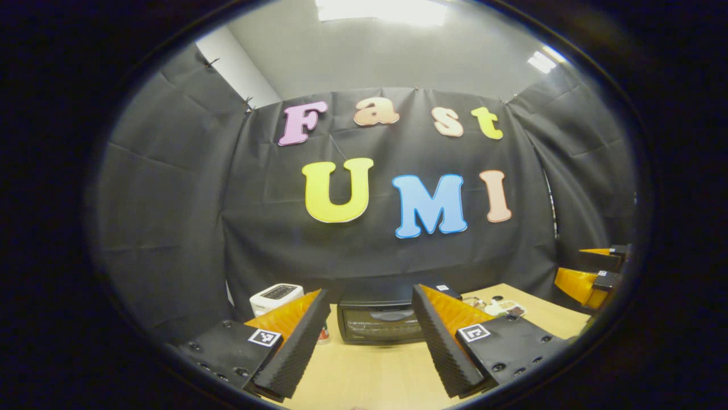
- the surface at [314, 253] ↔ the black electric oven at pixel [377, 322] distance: 509 mm
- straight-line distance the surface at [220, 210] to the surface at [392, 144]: 1019 mm
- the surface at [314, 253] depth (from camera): 823 mm
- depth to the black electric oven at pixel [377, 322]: 413 mm
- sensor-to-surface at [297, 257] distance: 818 mm
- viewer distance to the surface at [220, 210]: 759 mm
